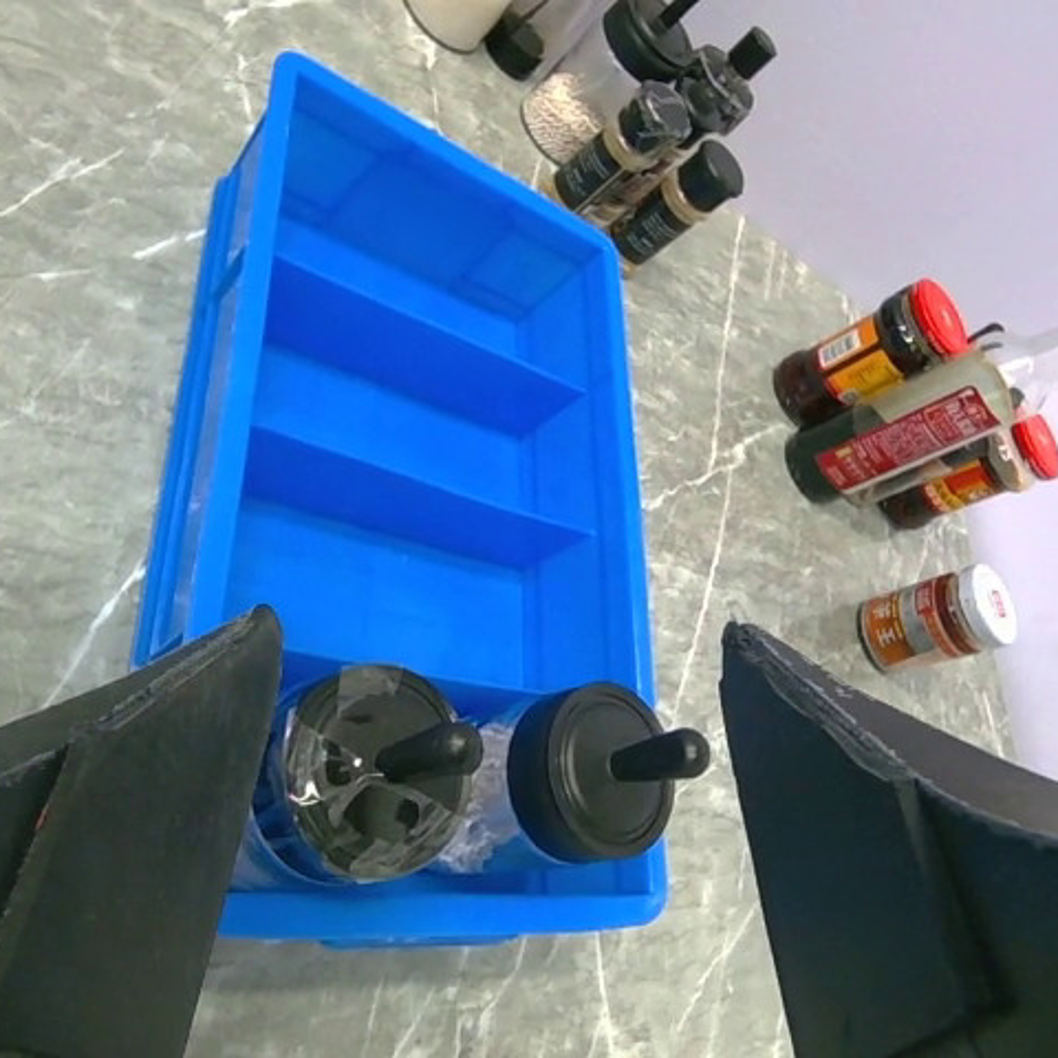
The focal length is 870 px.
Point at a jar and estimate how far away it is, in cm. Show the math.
Location: (955, 616)
Opposite edges: (862, 644), (1011, 598)
Apparent size = √((1011 - 862)² + (644 - 598)²) = 156 px
True size ≈ 11.0 cm
Distance from the camera = focal length · true size / apparent size = 870 · 11.0 / 156 = 61.3 cm
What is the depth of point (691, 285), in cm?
68.9
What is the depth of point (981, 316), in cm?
90.6
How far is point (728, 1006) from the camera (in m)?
0.46
